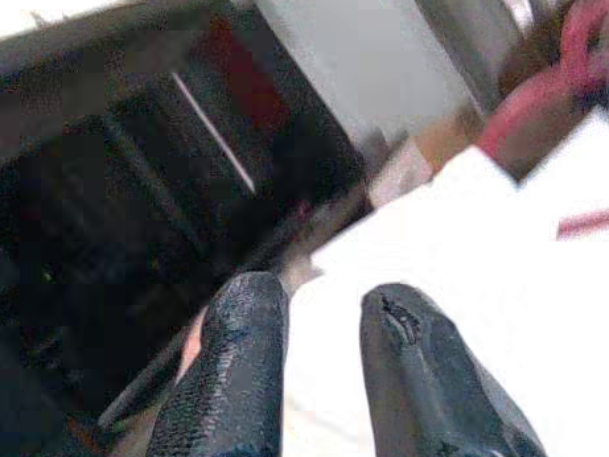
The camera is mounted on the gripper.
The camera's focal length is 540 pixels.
depth from camera for the point at x=250, y=322
Options: 55 cm | 7 cm | 28 cm | 14 cm
7 cm
Is the point at x=509, y=399 out past 3 cm from the camera?
Options: No | Yes
Yes
How far is the point at x=280, y=373 from me, looking through this camera?
Options: 4 cm | 7 cm
7 cm
How far is the point at x=420, y=304 from me, looking through this camera?
Options: 8 cm | 15 cm
8 cm
